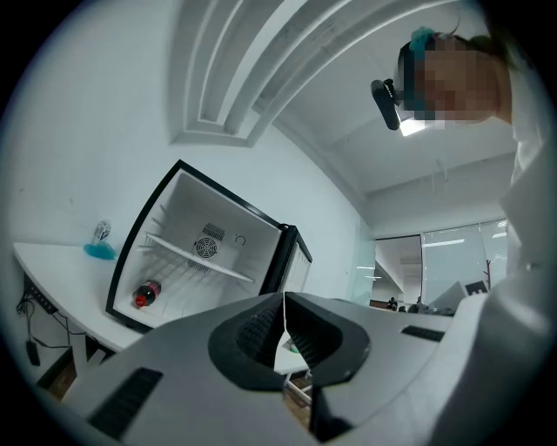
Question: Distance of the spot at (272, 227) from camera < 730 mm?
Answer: yes

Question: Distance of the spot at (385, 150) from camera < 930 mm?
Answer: no

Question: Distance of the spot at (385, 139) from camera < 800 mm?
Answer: no

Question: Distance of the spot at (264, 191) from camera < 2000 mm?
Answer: yes

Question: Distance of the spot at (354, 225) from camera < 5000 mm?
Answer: yes

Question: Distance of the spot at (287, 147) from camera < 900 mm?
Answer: no

